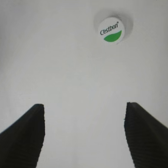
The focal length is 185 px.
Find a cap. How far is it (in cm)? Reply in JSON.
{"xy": [111, 30], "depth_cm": 20.6}
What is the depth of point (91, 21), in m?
0.221
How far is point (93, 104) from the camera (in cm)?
25.0
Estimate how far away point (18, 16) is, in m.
0.239
